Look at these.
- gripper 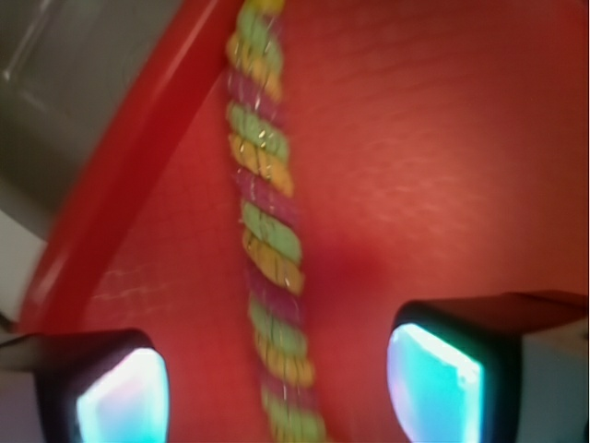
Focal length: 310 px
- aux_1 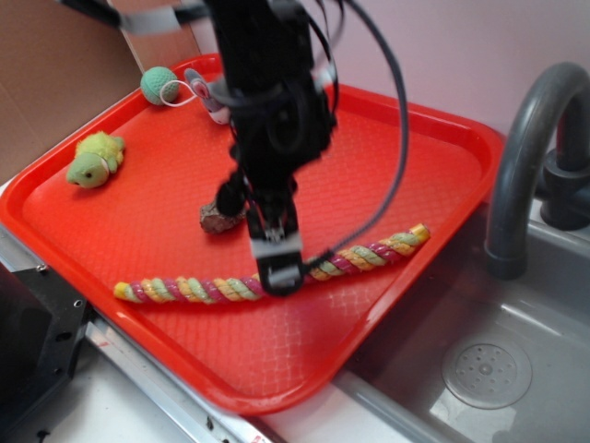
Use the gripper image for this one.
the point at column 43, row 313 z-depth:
9.5 cm
